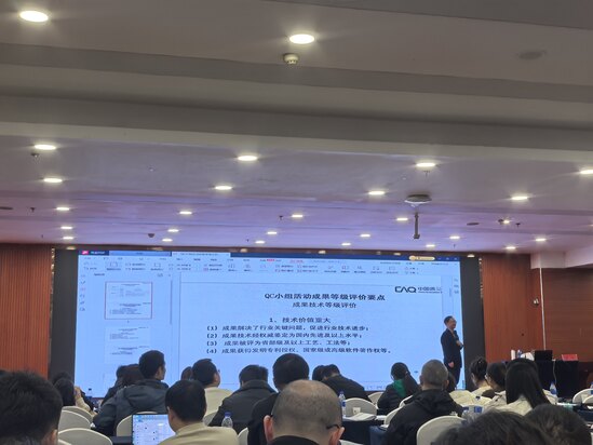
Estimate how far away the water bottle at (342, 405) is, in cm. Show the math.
Edges: (341, 391), (345, 416)
Real size ≈ 22.9 cm
Apparent size = sqrt((345 - 341)^2 + (416 - 391)^2) = 25 px
Focal length ≈ 840 px
Distance from the camera = focal length * real size / apparent size = 840 * 22.9 / 25 = 769.4 cm
